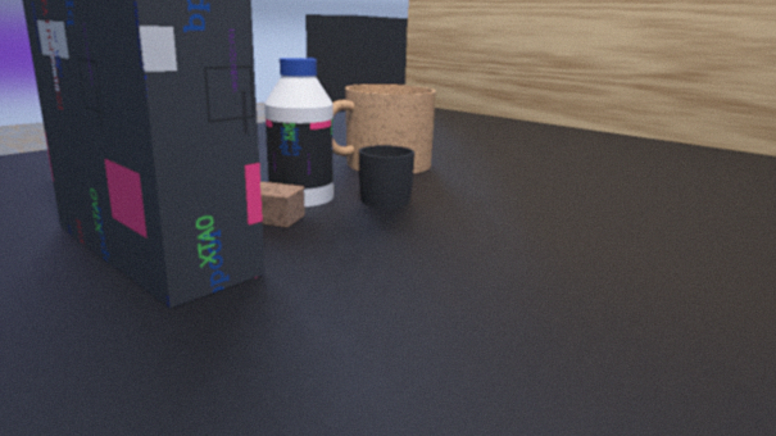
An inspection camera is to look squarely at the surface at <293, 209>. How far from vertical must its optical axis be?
90 degrees
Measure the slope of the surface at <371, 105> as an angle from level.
90 degrees
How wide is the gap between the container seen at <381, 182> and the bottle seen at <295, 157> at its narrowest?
0.9 in
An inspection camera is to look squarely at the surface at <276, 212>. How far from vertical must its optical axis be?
90 degrees
